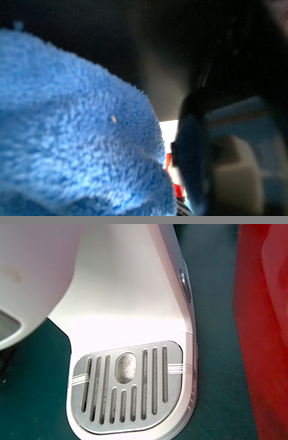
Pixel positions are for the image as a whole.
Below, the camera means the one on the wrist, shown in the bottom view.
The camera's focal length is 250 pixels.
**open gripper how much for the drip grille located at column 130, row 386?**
About 7.2cm

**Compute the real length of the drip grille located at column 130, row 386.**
About 10.5cm

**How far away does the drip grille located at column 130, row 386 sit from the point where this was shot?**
About 21.7cm

